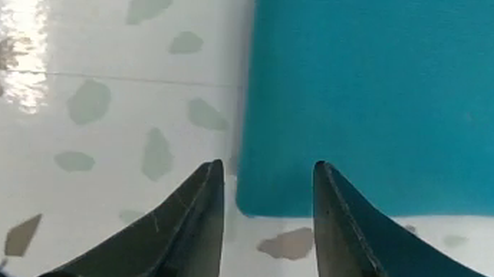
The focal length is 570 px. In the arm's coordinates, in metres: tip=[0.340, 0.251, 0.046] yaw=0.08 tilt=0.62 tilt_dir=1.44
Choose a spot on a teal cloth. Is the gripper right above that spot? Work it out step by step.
Teal cloth: at (487, 22)
Where the gripper would land: (252, 137)
Offset right in the picture ≈ 0.073 m
Offset up in the picture ≈ 0.036 m
Picture right, in the arm's axes = (cos(yaw), sin(yaw)) = (cos(0.08), sin(0.08)) = (0.997, 0.080)
Picture up, in the arm's axes = (-sin(yaw), cos(yaw)) = (-0.080, 0.997)
Move = offset right × picture right + offset up × picture up = 0.073 × (0.997, 0.080) + 0.036 × (-0.080, 0.997) = (0.070, 0.042) m
Target = tip + move = (0.340, 0.251) + (0.070, 0.042) = (0.410, 0.293) m
Distance to move = √(0.070² + 0.042²) = 0.082 m
Lined up (within 0.02 m)? 0.082 ≥ 0.02, so no
